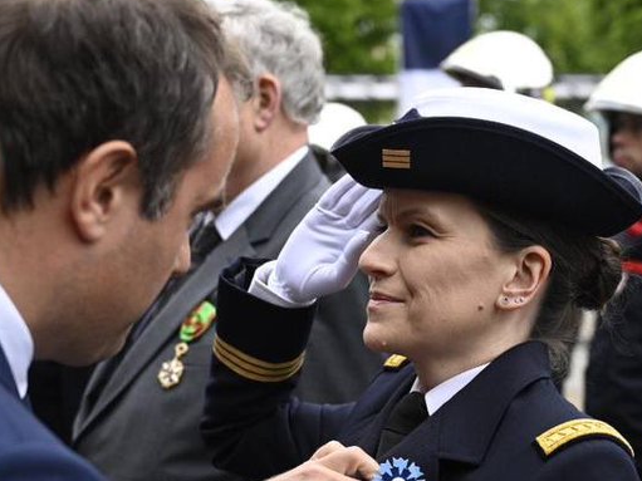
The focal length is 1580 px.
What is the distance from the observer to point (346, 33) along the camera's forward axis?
4685 centimetres

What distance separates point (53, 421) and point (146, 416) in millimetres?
1222

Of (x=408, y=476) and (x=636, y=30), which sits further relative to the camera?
(x=636, y=30)

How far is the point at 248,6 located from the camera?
13.8 feet

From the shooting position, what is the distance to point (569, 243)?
250 centimetres

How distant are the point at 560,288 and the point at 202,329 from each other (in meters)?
1.06

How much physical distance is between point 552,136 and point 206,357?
1.16m

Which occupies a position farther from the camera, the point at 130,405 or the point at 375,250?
the point at 130,405

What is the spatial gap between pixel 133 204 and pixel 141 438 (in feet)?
4.83

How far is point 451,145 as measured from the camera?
241 cm

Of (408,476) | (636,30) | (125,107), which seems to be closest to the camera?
(125,107)

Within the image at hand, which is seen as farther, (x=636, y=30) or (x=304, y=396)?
(x=636, y=30)

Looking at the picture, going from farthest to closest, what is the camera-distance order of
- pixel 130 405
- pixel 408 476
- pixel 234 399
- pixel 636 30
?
pixel 636 30 > pixel 130 405 > pixel 234 399 > pixel 408 476

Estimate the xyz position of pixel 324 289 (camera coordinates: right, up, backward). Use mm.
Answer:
(7, -86, -2764)

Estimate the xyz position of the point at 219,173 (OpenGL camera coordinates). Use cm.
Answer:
(-14, 9, -225)

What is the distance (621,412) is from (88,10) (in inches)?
135

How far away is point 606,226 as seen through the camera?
249 centimetres

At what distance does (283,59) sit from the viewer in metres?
4.04

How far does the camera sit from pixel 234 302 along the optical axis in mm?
2844

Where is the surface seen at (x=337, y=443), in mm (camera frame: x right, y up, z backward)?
(23, -291, -2243)

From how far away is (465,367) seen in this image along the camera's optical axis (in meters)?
2.48

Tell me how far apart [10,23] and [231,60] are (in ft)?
3.19

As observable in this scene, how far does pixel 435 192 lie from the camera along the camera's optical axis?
8.17 ft
